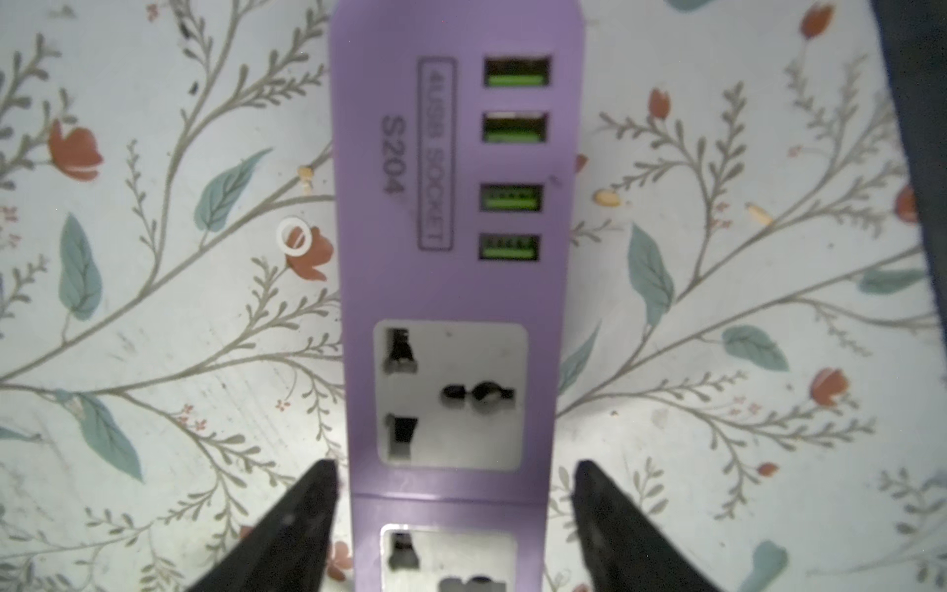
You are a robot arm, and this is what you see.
wrist image vertical delta from the tool axis to the purple power strip at (451, 231)	up 68 millimeters
the purple power strip at (451, 231) L-R distance from jaws	left 2 millimeters
